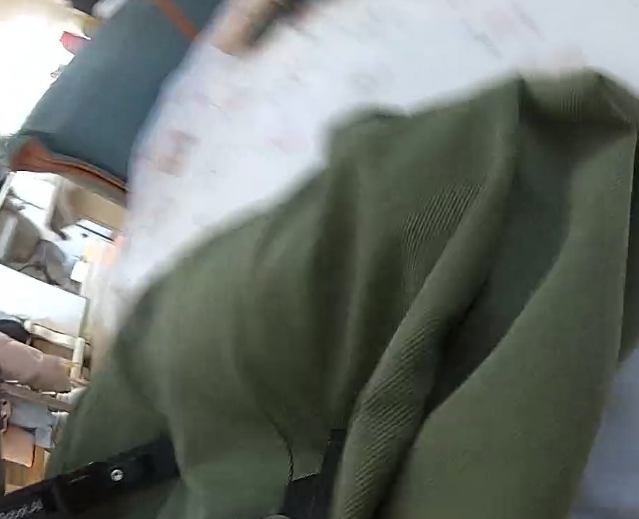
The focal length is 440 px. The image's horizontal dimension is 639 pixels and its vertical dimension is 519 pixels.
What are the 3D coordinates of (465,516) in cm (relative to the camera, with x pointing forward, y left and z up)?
(5.6, -2.2, -3.9)

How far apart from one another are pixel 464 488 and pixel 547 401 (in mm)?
19

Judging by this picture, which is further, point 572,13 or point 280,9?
point 280,9

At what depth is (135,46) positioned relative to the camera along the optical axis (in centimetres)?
61.8

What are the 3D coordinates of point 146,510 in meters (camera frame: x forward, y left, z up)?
(0.171, 0.087, -0.113)

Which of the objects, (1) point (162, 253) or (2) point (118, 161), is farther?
(2) point (118, 161)

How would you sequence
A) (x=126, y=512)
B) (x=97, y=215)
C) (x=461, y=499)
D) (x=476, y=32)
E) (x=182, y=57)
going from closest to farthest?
1. (x=461, y=499)
2. (x=126, y=512)
3. (x=476, y=32)
4. (x=182, y=57)
5. (x=97, y=215)

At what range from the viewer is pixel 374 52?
11.59 inches

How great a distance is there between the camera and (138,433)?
190 mm

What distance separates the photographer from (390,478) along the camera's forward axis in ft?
0.23

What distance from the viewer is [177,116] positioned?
0.51 meters

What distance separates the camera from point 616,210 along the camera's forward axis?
6.9cm

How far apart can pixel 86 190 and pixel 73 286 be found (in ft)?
7.78

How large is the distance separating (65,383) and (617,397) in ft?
5.79

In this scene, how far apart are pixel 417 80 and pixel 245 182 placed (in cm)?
15.5

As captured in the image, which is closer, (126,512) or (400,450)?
(400,450)

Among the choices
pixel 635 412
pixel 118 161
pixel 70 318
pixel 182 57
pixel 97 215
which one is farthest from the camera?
pixel 70 318

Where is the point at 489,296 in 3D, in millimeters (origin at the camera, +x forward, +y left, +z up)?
(80, -33, -7)

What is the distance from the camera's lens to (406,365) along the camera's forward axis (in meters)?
0.08

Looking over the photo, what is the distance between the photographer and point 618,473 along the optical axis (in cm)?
9.2

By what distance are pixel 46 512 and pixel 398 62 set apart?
0.31 m

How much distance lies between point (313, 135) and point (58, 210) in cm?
75.0

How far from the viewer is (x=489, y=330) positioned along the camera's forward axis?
0.08 metres
